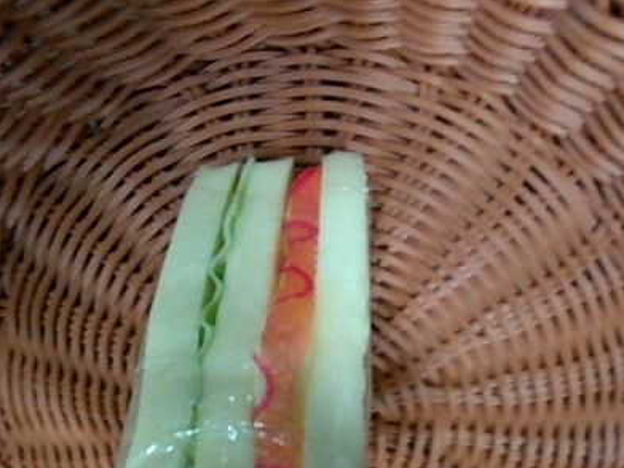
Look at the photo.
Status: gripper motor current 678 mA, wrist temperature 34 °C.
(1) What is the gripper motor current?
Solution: 678 mA
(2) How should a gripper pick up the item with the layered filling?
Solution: Grip it gently by its sides so the soft layers aren't squashed.
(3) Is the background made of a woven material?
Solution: Yes, it's woven.
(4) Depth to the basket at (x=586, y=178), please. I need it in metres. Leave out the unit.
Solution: 0.175
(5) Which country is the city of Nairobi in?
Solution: Kenya
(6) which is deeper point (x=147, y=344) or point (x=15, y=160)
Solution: point (x=15, y=160)
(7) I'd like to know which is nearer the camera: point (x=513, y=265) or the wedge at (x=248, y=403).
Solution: wedge at (x=248, y=403)
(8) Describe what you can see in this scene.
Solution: A sandwich-like item in a clear wrapper rests against brown woven wicker. It has pale layers with a wavy green filling and an orange-red filling between them. The picture is a little blurry.
